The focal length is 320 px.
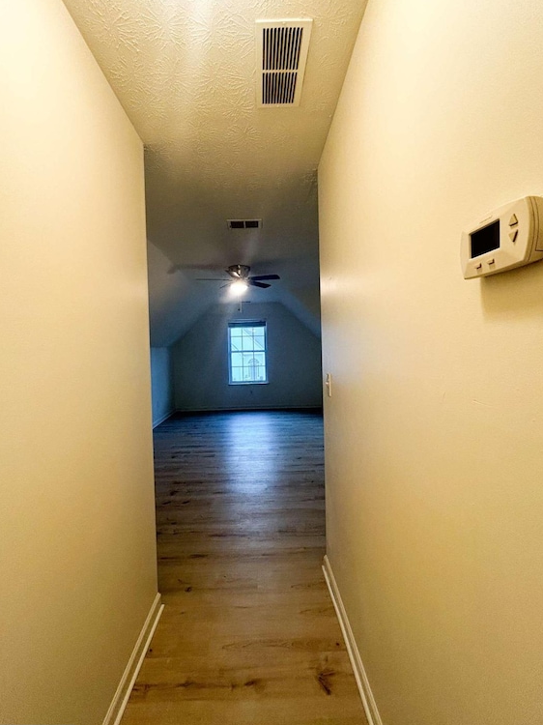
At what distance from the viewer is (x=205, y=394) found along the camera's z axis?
773 cm

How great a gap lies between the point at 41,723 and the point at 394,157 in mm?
1691

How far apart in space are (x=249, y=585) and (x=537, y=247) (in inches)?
83.7

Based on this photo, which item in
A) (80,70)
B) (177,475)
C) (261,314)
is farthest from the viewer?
(261,314)

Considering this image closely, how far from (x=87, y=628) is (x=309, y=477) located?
8.88 ft

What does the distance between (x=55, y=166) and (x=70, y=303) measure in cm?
38

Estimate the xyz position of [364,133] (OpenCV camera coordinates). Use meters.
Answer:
(0.31, -0.77, 1.06)

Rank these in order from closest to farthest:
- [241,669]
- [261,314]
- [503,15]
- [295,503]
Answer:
[503,15] → [241,669] → [295,503] → [261,314]

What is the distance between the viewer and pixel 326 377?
187cm

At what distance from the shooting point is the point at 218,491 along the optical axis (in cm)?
321

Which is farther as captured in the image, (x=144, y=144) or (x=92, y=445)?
(x=144, y=144)

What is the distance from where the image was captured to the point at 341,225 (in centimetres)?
140

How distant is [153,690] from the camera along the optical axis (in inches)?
51.4

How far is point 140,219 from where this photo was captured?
60.3 inches

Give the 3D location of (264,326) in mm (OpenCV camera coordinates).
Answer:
(-197, -913, 7787)

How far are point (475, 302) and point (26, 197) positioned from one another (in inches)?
40.2

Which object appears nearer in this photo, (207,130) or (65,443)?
(65,443)

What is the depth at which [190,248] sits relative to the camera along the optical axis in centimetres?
335

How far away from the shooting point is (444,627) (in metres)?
0.70

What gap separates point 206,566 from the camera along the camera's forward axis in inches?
81.4

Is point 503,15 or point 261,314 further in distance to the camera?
point 261,314

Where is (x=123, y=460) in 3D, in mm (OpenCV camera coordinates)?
(-609, 397, 1290)

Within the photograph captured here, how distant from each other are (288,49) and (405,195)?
805 millimetres
